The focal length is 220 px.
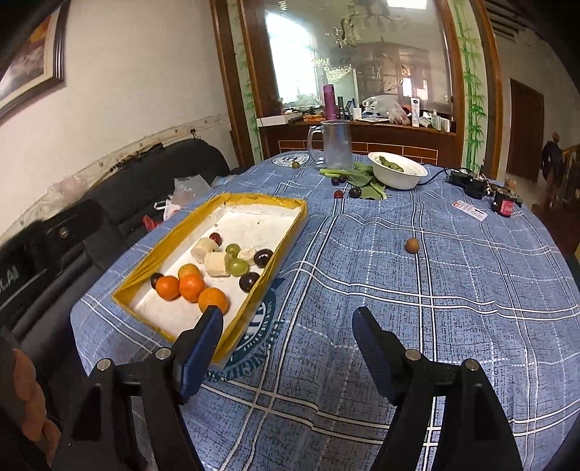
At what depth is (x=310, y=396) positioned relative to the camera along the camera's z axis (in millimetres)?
148

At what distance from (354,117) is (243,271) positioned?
3.972ft

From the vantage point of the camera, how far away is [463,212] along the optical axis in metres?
0.348

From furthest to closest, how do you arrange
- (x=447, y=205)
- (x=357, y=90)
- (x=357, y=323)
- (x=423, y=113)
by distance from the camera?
(x=357, y=90) > (x=423, y=113) > (x=447, y=205) > (x=357, y=323)

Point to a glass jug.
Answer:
[335, 143]

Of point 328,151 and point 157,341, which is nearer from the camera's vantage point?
point 157,341

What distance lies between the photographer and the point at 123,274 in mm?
317

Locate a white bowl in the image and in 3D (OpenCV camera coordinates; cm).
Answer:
(397,174), at (23.6, -16.1, 41.1)

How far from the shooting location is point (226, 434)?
13.3 cm

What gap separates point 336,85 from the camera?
3.595 feet

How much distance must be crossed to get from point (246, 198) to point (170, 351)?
1.232 feet

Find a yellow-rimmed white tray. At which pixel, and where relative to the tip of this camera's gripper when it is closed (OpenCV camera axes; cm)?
(174,232), offset (-18.7, -6.6, 20.7)

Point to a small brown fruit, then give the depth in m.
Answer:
(412,245), 0.280 m

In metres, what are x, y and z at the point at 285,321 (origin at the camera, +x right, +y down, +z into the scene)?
(-0.001, 0.068, 0.203)

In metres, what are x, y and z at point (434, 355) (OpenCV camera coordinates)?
(0.143, 0.102, 0.162)

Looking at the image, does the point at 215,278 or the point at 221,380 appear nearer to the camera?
the point at 221,380

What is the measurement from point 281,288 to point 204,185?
79.5cm

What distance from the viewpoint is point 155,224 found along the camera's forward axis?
751mm

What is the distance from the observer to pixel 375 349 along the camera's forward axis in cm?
7.7

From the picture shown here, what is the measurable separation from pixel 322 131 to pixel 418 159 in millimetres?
770

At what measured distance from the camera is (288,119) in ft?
3.802
